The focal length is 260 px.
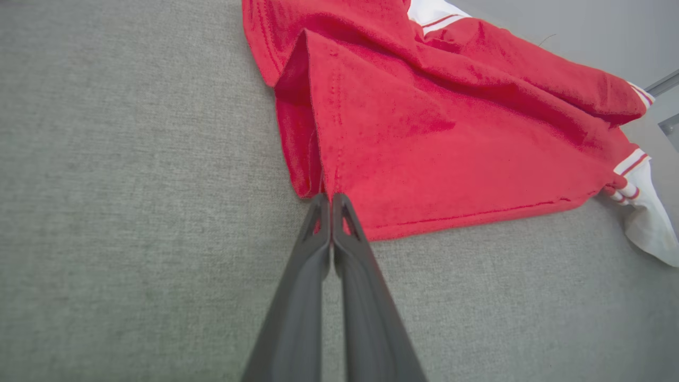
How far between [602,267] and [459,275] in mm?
146

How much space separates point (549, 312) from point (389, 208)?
0.134 m

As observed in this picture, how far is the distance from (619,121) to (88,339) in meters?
0.442

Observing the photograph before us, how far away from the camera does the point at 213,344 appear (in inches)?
4.38

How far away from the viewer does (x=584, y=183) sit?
0.217 m

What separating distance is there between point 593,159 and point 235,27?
13.07 inches

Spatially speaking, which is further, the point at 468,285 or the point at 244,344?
the point at 468,285

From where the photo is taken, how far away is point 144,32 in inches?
6.19

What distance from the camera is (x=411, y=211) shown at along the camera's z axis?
0.519ft

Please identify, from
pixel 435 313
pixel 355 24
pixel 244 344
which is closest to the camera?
pixel 244 344

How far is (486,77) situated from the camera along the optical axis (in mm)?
203

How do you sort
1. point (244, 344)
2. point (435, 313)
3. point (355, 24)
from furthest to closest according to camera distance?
point (355, 24) → point (435, 313) → point (244, 344)

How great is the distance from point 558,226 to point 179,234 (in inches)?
10.15

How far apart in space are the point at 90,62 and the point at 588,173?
0.375 meters

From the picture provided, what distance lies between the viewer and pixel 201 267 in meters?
0.119

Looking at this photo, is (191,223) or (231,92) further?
(231,92)

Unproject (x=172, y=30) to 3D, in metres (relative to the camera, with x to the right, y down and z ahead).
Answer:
(-0.107, -0.099, 0.164)

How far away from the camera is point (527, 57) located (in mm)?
234

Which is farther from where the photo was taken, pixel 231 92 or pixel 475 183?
pixel 475 183

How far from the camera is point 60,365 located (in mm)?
93

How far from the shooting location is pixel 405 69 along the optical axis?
0.191 metres

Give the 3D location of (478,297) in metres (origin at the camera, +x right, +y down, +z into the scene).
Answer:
(0.084, 0.069, 0.155)

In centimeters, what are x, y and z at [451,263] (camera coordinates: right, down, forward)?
(6.8, 4.9, 15.7)
